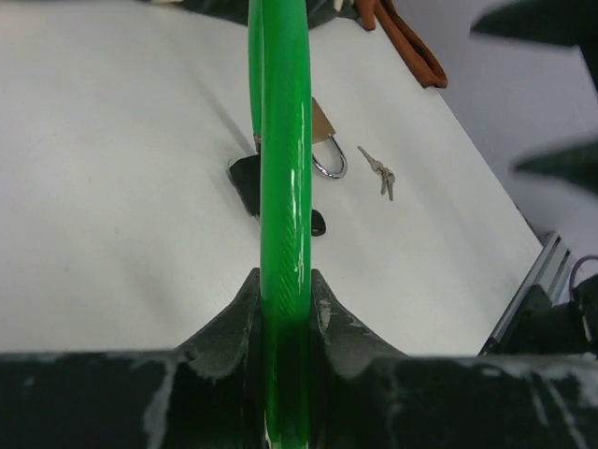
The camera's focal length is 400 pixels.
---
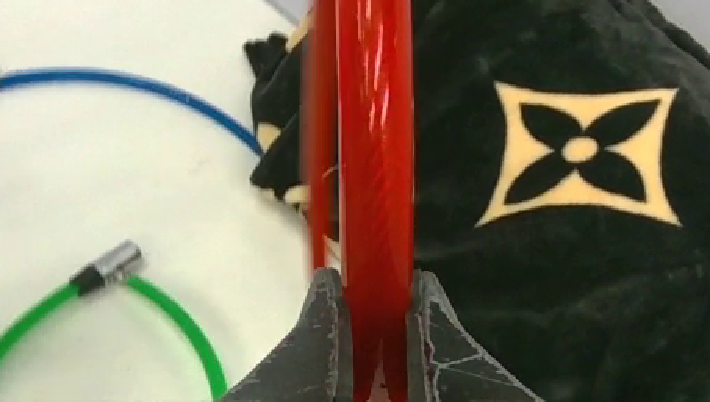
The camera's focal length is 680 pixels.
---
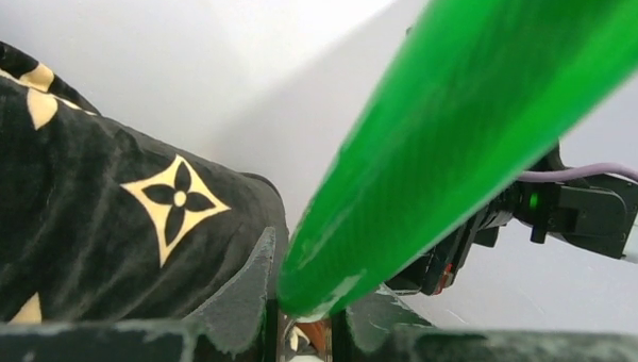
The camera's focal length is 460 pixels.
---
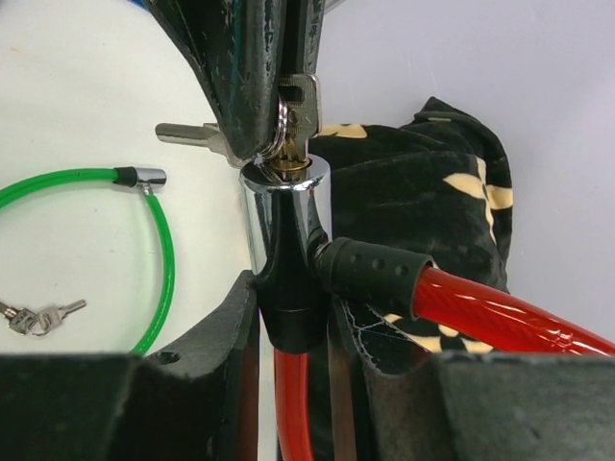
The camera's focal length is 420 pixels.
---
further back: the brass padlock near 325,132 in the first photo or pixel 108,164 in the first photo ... the brass padlock near 325,132 in the first photo
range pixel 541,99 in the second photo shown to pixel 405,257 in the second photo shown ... 40.2 centimeters
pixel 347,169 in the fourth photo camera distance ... 53.0 centimeters
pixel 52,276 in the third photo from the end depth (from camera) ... 55.6 centimeters
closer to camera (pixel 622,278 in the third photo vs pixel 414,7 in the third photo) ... pixel 622,278 in the third photo
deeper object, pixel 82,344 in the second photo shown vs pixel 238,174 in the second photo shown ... pixel 238,174 in the second photo shown
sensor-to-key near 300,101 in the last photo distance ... 10.5 centimeters
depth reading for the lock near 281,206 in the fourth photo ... 10.4 centimeters
